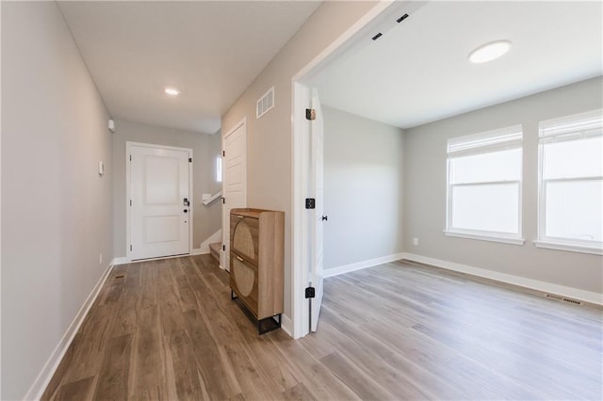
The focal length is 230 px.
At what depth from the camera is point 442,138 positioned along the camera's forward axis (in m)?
3.86

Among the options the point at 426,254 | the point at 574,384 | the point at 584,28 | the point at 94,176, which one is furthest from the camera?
the point at 426,254

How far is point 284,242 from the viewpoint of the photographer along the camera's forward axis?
1.98m

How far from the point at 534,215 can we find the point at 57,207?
4.91 metres

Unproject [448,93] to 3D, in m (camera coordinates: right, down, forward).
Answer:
(1.89, -1.37, 2.92)

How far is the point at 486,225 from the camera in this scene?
3.42 metres

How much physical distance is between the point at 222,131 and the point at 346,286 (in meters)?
2.99

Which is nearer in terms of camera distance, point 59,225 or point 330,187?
point 59,225

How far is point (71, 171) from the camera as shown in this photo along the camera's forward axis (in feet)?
6.12

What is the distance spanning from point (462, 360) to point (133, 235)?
4781 mm

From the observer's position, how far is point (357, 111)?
11.7 ft

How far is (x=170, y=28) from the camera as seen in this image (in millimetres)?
1813

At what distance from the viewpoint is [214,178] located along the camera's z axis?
482cm

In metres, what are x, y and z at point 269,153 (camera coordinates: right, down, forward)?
(-0.31, -0.45, 2.21)

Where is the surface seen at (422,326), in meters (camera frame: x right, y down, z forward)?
(1.08, 1.12, 2.03)

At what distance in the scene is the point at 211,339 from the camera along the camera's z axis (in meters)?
1.81

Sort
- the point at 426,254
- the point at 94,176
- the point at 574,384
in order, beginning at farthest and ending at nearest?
1. the point at 426,254
2. the point at 94,176
3. the point at 574,384

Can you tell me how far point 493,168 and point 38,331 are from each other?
4.94 meters

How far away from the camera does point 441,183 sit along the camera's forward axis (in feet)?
12.8

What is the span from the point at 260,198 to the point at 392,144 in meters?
2.95

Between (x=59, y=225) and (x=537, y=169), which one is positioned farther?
(x=537, y=169)

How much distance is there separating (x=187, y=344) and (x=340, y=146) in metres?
3.00

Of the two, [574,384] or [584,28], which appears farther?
[584,28]
